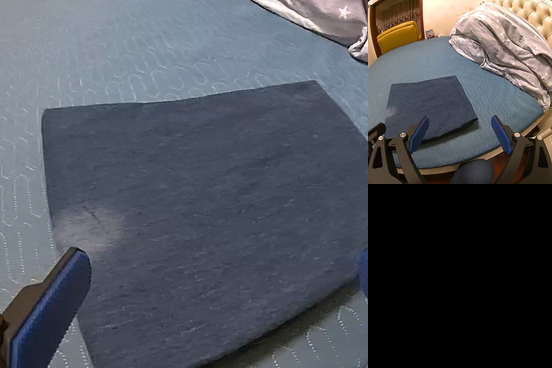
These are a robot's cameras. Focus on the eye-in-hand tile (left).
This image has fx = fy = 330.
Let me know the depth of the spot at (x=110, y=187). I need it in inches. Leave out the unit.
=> 11.3
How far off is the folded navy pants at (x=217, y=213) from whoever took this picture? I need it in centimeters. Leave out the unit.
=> 27.2
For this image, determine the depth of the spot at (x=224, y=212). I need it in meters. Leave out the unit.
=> 0.271
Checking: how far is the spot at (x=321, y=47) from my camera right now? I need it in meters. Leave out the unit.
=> 0.525
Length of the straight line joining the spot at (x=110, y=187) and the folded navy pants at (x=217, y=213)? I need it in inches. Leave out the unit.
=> 3.8
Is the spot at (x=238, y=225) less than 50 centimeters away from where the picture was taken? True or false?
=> true
